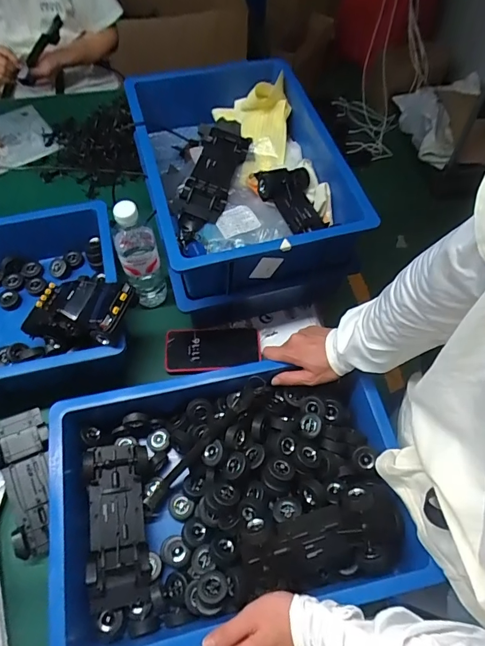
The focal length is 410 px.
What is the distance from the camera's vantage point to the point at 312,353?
0.591 m

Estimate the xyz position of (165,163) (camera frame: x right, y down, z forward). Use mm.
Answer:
(-152, -313, 815)

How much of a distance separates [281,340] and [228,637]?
442mm

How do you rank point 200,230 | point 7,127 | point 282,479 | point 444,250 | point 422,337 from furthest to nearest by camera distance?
point 7,127
point 200,230
point 282,479
point 422,337
point 444,250

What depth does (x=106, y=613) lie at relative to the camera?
0.515m

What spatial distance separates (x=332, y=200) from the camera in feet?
2.379

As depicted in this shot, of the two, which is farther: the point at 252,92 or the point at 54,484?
the point at 252,92

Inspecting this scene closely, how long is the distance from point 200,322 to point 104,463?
0.291 metres

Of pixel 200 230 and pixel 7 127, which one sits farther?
pixel 7 127

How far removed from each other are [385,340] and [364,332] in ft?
0.090

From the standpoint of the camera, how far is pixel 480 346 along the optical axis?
13.03 inches

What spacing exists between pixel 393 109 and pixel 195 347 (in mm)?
2002

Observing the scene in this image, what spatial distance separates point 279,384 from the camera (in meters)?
0.611

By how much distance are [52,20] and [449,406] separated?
4.244ft

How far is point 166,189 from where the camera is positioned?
76.0 cm

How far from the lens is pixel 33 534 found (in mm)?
575

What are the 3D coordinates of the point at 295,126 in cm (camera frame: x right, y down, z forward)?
(10.9, -40.7, 85.8)

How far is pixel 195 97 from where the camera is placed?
842 millimetres

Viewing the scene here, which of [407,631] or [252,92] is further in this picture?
[252,92]

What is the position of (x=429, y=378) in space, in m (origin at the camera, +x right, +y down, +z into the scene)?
(0.184, 0.054, 0.408)

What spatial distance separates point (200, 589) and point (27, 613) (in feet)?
0.817

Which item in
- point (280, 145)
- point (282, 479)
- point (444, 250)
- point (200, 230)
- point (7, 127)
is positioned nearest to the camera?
point (444, 250)

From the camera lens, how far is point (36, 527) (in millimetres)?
579
